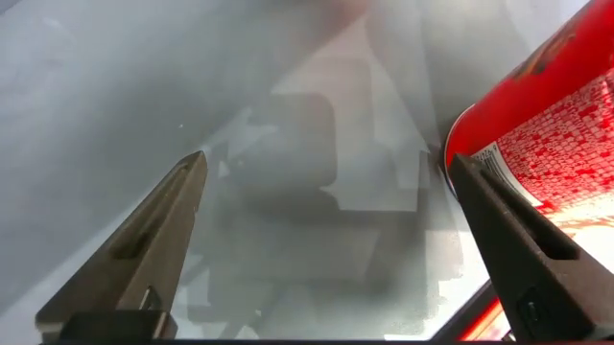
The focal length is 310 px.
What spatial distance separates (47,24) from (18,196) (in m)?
0.112

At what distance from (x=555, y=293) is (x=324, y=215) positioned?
0.095 m

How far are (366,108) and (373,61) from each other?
29 millimetres

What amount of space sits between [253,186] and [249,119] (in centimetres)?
3.8

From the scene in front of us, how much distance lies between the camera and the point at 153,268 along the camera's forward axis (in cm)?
8.1

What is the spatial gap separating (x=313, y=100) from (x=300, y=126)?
1.7cm

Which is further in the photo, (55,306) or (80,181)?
(80,181)

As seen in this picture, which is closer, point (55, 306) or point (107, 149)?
point (55, 306)

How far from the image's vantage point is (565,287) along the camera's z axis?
7.4 centimetres

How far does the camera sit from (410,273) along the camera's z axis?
14.4cm

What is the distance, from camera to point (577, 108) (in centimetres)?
8.2

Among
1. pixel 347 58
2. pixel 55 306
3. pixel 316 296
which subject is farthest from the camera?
pixel 347 58

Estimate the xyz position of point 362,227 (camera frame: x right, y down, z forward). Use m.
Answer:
(0.026, 0.024, 0.151)

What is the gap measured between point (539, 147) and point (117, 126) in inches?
7.77

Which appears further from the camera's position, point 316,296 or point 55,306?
point 316,296

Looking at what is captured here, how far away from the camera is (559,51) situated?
0.291 feet

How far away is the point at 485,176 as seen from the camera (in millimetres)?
108

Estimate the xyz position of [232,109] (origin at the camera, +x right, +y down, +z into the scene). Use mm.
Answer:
(-41, -38, 173)

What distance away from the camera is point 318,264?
5.86 inches

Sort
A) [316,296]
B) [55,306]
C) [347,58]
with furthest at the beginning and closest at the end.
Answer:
[347,58] > [316,296] > [55,306]

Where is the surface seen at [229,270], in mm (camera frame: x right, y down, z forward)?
(-37, 45, 152)

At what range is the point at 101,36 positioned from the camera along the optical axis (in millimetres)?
192

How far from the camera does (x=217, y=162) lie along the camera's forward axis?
166 mm
